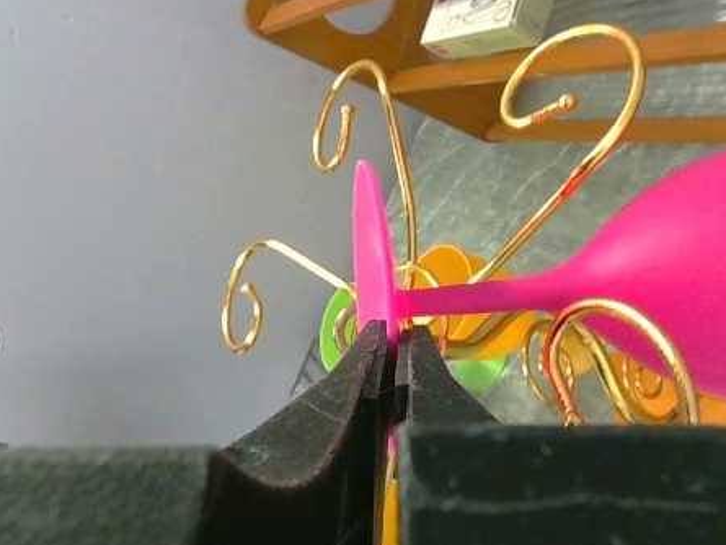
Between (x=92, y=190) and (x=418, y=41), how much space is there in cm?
39.3

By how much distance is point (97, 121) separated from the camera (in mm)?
708

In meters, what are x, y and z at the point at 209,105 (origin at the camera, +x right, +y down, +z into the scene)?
(-0.174, -0.192, 0.748)

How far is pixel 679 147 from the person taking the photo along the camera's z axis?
20.12 inches

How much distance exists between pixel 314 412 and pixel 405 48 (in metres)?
0.577

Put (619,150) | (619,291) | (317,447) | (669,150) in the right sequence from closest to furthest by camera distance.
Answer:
(317,447)
(619,291)
(669,150)
(619,150)

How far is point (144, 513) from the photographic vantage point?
0.033 meters

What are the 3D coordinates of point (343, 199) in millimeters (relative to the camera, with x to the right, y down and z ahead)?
(-24, -97, 862)

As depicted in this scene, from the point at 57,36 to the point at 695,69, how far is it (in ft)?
1.999

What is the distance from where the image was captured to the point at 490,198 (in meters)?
0.697

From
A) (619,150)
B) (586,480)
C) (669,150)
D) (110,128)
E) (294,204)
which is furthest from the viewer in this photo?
(294,204)

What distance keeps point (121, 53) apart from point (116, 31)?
2.1 cm

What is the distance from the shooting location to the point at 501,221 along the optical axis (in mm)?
673

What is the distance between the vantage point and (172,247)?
0.792 metres

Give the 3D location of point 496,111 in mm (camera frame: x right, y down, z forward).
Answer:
(147, -176, 687)

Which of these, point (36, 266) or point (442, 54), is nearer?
point (442, 54)

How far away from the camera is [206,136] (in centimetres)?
76.0

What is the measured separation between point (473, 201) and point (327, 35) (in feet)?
0.823

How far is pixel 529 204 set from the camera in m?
0.643

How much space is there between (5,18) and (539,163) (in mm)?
542

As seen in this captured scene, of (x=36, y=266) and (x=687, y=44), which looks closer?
(x=687, y=44)

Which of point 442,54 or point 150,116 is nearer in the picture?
point 442,54

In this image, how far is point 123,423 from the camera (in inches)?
33.61
